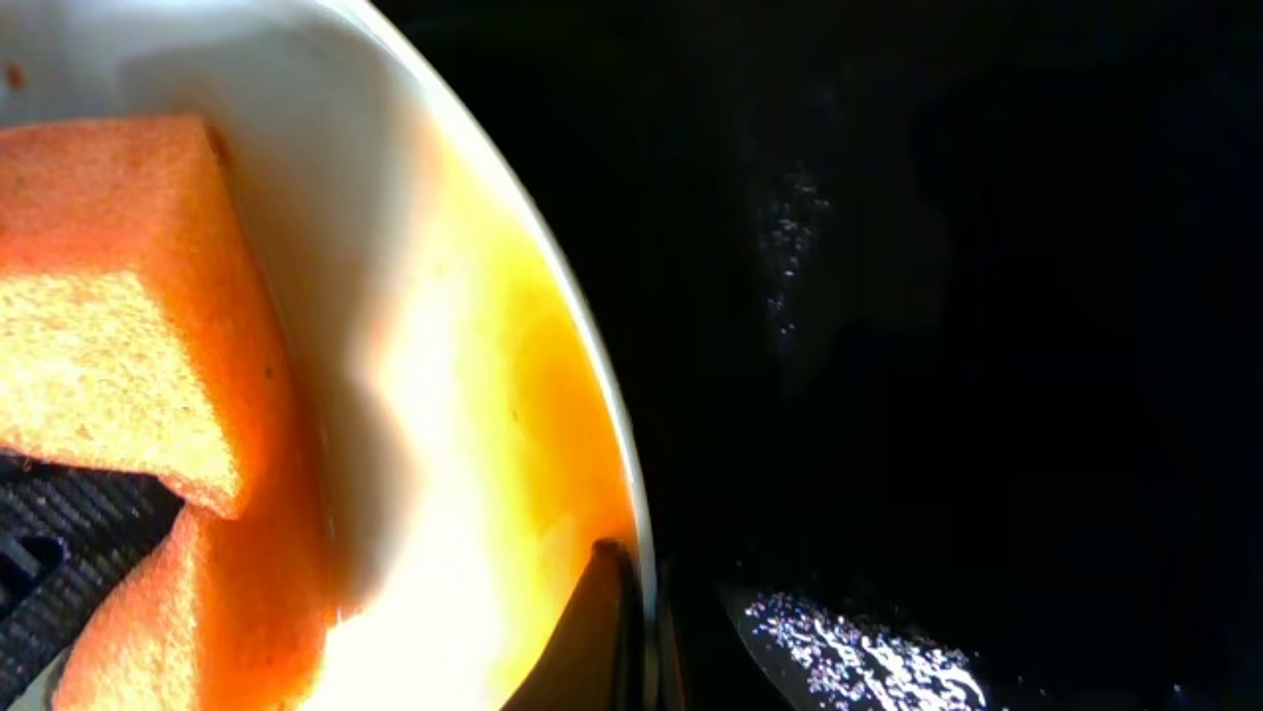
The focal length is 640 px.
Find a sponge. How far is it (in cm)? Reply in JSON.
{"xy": [147, 386], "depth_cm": 7.6}
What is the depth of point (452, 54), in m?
0.09
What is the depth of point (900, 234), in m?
0.08
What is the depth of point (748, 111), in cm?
8.4
